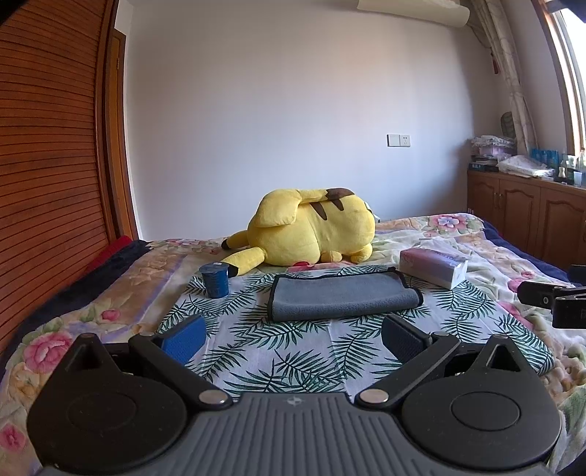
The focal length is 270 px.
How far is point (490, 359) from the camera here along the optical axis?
2.75 inches

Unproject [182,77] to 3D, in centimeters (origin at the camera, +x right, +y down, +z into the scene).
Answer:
(-80.3, -124.1, 150.5)

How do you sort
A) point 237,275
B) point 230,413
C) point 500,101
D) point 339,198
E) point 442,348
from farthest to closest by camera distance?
point 500,101 → point 339,198 → point 237,275 → point 442,348 → point 230,413

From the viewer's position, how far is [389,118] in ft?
5.365

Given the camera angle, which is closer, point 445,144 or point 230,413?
point 230,413

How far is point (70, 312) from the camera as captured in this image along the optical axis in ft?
1.454

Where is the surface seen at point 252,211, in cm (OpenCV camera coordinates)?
(-29.7, -28.9, 184.9)

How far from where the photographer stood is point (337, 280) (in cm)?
62.2

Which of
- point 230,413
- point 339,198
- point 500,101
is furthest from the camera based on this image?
point 500,101

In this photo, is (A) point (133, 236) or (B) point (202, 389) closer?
(B) point (202, 389)

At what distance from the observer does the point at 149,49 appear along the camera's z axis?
139.5cm

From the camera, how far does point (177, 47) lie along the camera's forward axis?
1.412 metres

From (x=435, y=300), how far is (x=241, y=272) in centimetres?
48.6

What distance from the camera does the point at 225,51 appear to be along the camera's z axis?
1.456m

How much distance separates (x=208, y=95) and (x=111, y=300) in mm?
1569

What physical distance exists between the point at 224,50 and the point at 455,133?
5.810 feet

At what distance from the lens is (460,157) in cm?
169.6

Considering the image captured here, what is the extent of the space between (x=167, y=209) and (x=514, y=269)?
203.5 cm

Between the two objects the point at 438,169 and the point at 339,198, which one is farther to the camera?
the point at 438,169

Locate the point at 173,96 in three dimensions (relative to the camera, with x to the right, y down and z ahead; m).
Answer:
(-0.862, -1.110, 1.549)

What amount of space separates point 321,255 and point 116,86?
1.931 meters

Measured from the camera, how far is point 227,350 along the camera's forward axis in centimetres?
41.3

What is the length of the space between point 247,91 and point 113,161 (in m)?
1.035
